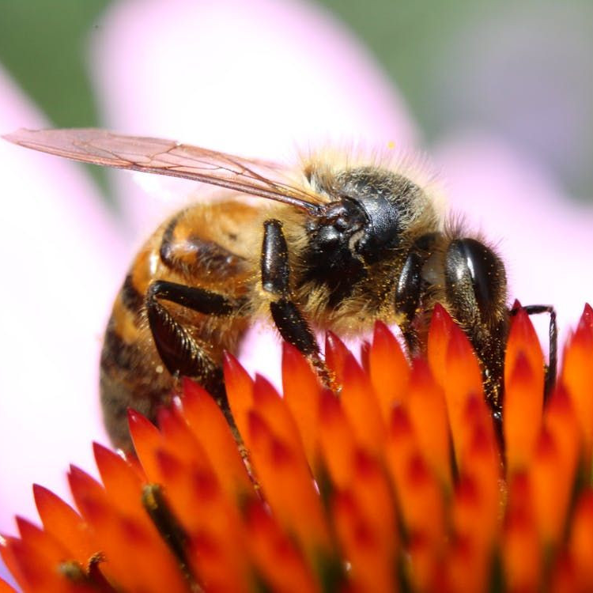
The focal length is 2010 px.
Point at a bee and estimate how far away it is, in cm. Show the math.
Pixel: (281, 266)
Opposite edges: (9, 137), (552, 311)
Size in the image = √((552 - 9)² + (311 - 137)²) = 570 px
True size ≈ 1.4 cm
Depth = focal length × true size / size in the image = 2010 × 1.4 / 570 = 4.9 cm
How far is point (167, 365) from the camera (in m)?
0.050
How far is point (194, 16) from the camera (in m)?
0.068
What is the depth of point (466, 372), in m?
0.046
